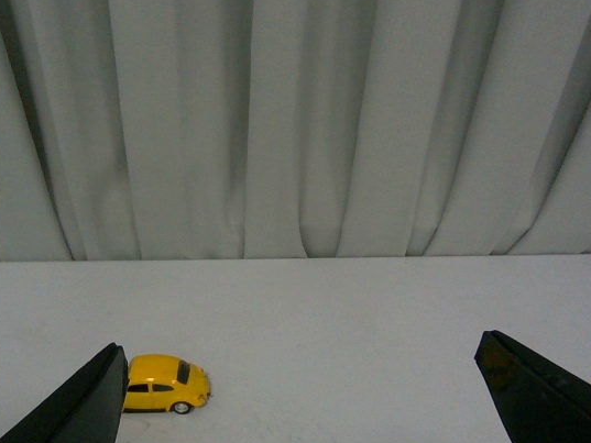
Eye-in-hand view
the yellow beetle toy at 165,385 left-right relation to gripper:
left
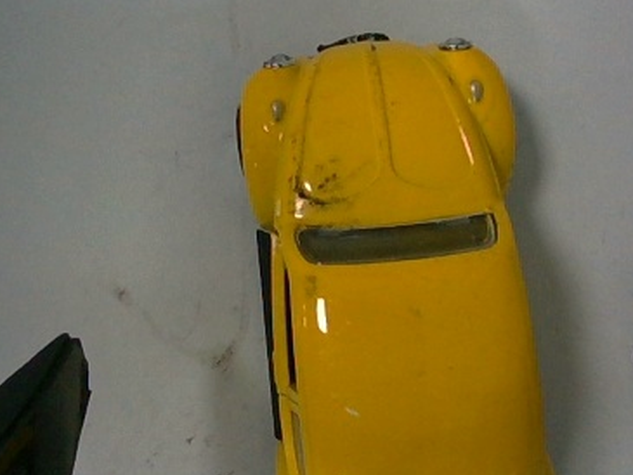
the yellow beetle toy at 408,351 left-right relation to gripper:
right
